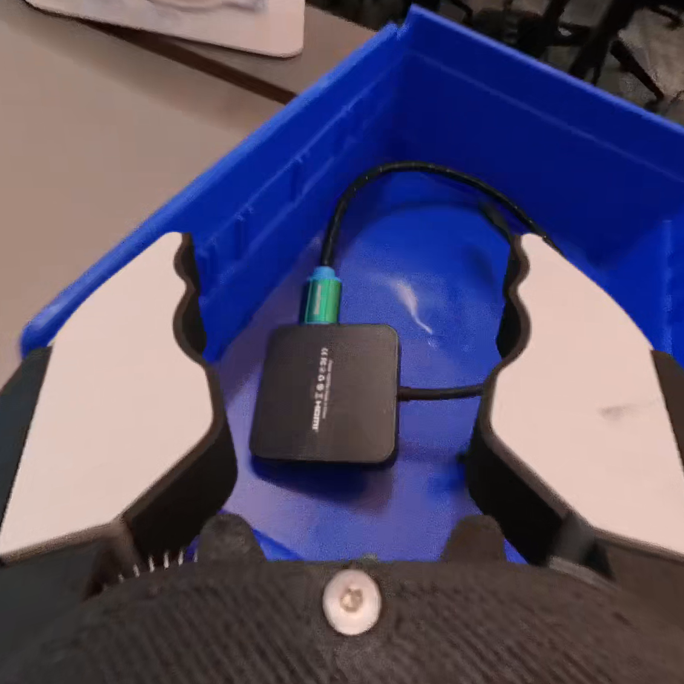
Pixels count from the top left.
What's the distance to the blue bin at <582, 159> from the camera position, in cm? 28.7 centimeters
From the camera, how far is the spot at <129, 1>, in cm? 37.3 centimeters
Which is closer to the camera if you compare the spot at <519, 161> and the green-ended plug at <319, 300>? The green-ended plug at <319, 300>
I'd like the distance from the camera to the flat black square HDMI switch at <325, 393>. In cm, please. 21.2 centimeters
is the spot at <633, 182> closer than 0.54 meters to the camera Yes
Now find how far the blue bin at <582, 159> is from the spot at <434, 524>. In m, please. 0.230 meters
